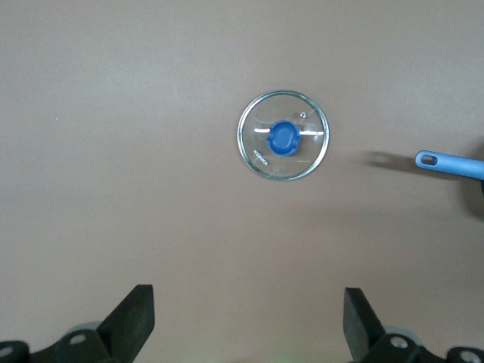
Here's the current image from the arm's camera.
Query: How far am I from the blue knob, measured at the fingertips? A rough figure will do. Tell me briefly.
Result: approx 426 millimetres
